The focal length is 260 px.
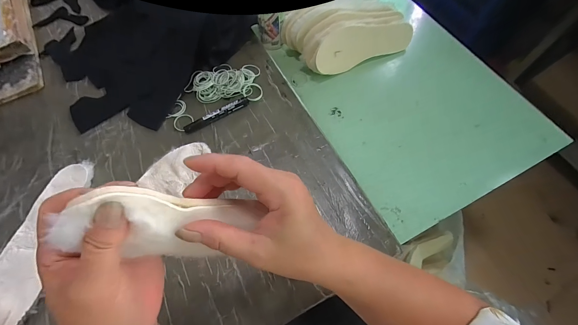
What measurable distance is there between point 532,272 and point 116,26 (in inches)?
69.78

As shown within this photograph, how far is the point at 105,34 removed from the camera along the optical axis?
631 mm

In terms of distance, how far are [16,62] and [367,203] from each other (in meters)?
0.851

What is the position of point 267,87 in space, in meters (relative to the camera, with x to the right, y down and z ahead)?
(-0.048, -0.164, 0.562)

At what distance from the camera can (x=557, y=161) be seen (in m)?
1.292

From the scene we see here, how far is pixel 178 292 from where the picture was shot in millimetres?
399

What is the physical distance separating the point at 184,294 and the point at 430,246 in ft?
3.112

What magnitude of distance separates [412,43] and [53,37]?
3.091ft

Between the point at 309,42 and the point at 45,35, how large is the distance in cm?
68.8

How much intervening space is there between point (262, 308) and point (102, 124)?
49.0cm

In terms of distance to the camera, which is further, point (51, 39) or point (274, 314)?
point (51, 39)

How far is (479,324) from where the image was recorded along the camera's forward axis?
242 millimetres

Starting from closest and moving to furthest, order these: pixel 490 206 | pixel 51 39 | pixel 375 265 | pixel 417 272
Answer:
pixel 375 265 < pixel 417 272 < pixel 51 39 < pixel 490 206

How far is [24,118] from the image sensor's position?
56.1cm

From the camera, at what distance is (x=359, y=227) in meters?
0.428

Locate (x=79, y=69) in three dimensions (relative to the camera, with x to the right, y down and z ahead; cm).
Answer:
(-49.0, -21.7, 60.1)

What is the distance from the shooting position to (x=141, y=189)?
0.564ft

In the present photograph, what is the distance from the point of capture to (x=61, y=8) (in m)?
0.696

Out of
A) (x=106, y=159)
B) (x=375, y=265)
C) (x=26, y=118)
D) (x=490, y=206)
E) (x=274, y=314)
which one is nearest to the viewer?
(x=375, y=265)

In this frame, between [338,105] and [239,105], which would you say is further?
[338,105]

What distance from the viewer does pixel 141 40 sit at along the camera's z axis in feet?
1.999

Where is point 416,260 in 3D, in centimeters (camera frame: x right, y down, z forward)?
(45.5, 34.9, 91.5)

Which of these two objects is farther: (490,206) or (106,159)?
(490,206)
